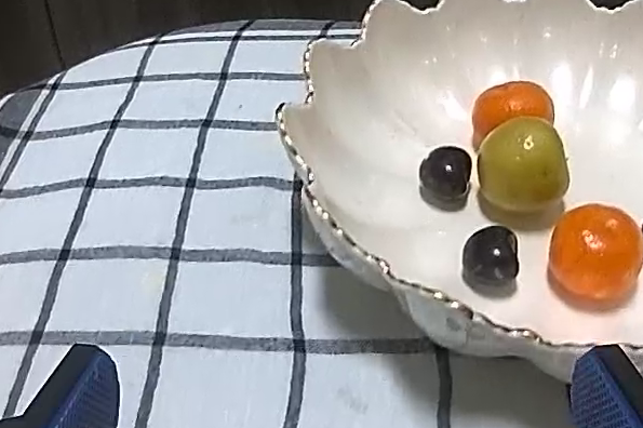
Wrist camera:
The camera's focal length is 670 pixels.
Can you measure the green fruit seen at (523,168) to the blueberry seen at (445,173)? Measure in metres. Approximately 0.042 m.
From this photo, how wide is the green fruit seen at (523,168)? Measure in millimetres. Probably around 43 mm.
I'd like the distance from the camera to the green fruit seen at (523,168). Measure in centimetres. 30.6 cm from the camera.
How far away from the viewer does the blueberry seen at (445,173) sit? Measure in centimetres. 33.0 cm or so.
